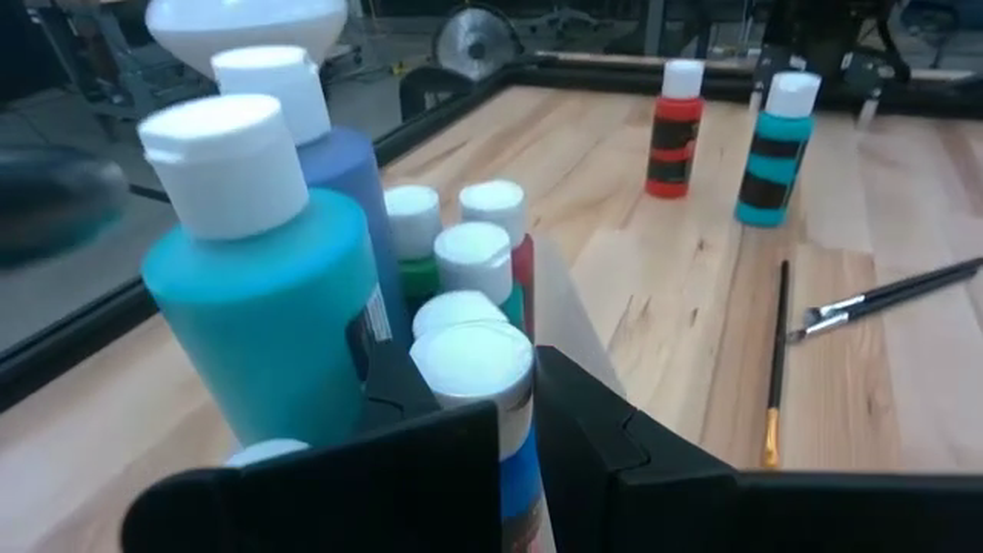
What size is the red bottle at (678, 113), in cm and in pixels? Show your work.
True size ≈ 9.9 cm
Endpoints: (668, 196), (685, 61)
Size in pixels = sqrt((685 - 668)^2 + (196 - 61)^2) = 136 px
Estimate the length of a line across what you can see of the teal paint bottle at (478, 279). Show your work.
True size ≈ 2.5 cm
Endpoints: (442, 288), (512, 271)
Size in pixels = sqrt((512 - 442)^2 + (288 - 271)^2) = 72 px
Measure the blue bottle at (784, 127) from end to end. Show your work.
True size ≈ 10.1 cm
Endpoints: (753, 224), (802, 72)
Size in pixels = sqrt((802 - 753)^2 + (224 - 72)^2) = 160 px
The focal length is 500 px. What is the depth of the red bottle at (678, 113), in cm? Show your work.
Distance = focal length * true size / size in pixels = 500 * 9.9 / 136 = 36.4 cm
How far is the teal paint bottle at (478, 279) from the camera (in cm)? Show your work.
Distance = focal length * true size / size in pixels = 500 * 2.5 / 72 = 17.4 cm
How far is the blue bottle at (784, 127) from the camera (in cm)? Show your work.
Distance = focal length * true size / size in pixels = 500 * 10.1 / 160 = 31.6 cm
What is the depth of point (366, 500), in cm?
5.1
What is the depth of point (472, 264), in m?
0.163
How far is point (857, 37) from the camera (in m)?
0.506
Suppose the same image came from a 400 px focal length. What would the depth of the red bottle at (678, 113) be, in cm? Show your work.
Distance = focal length * true size / size in pixels = 400 * 9.9 / 136 = 29.1 cm
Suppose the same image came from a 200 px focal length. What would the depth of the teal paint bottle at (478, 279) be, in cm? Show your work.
Distance = focal length * true size / size in pixels = 200 * 2.5 / 72 = 6.9 cm
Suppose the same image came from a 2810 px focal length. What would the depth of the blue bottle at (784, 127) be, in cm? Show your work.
Distance = focal length * true size / size in pixels = 2810 * 10.1 / 160 = 177.4 cm
